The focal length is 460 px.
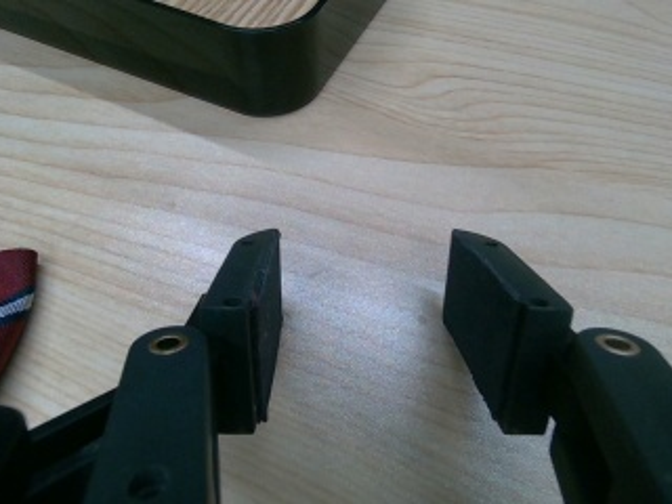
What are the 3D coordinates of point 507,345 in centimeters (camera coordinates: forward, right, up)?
(7.2, 2.7, -1.5)

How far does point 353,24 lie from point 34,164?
0.357 ft

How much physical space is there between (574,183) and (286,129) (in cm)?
8.6

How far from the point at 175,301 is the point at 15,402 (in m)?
0.04

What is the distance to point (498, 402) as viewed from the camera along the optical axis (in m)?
0.07

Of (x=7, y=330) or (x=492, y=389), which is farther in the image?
(x=7, y=330)

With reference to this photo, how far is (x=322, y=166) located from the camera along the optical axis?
133mm

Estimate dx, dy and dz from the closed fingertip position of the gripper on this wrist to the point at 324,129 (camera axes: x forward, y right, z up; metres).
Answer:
(0.028, -0.010, 0.044)

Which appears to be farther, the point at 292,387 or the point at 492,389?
the point at 292,387

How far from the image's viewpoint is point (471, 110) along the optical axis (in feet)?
0.48

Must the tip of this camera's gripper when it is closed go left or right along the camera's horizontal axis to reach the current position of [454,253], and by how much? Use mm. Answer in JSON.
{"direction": "right", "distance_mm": 17}

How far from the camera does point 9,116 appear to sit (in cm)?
14.2

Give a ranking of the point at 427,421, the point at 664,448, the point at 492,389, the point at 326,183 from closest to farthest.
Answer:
the point at 664,448
the point at 492,389
the point at 427,421
the point at 326,183

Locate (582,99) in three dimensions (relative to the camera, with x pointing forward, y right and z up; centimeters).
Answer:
(15.0, 8.0, 5.0)

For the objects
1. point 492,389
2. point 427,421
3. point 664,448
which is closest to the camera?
point 664,448

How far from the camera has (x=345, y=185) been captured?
5.13 inches

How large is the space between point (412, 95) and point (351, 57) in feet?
0.09

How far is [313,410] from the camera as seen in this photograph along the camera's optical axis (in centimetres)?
10.0

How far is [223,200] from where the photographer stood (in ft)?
0.42

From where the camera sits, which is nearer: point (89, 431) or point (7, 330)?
point (89, 431)

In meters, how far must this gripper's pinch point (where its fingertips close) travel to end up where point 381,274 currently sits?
0.007

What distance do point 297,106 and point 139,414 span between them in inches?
4.36

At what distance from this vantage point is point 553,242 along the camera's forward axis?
123 mm

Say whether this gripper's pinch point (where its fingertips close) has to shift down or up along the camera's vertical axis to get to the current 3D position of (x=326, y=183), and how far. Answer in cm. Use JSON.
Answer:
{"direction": "up", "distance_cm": 2.6}

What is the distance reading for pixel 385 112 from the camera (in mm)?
145

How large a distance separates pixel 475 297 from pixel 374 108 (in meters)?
0.08

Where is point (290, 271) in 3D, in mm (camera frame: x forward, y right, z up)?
(117, -12, -5)
